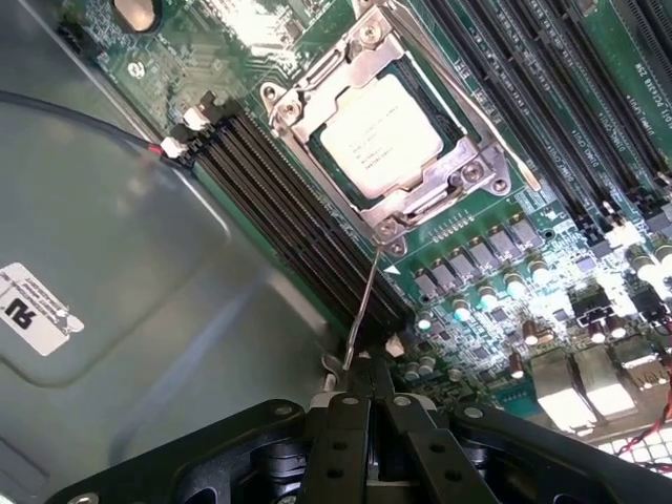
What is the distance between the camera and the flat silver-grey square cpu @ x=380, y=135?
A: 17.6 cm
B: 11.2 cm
A
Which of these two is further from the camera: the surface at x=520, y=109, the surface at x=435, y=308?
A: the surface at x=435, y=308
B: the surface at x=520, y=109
A
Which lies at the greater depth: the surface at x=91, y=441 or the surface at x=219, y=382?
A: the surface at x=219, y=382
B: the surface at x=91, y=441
A
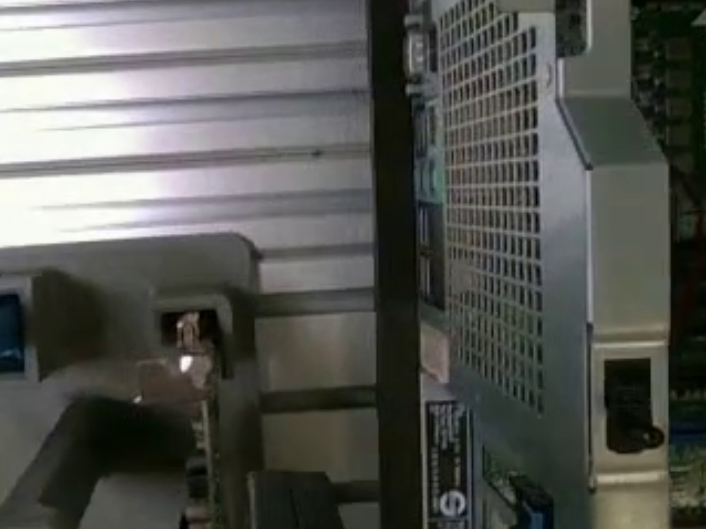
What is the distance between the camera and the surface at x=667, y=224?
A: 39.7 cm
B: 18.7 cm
B
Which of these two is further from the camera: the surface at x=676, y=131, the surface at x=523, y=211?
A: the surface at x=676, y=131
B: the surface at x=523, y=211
A
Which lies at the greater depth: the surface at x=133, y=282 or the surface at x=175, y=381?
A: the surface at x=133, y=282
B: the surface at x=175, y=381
A
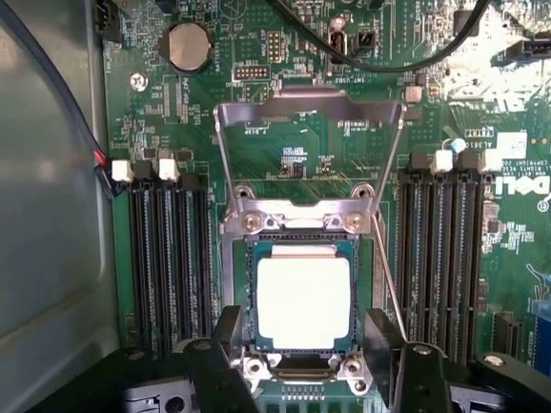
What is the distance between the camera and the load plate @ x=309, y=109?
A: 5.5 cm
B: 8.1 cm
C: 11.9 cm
C
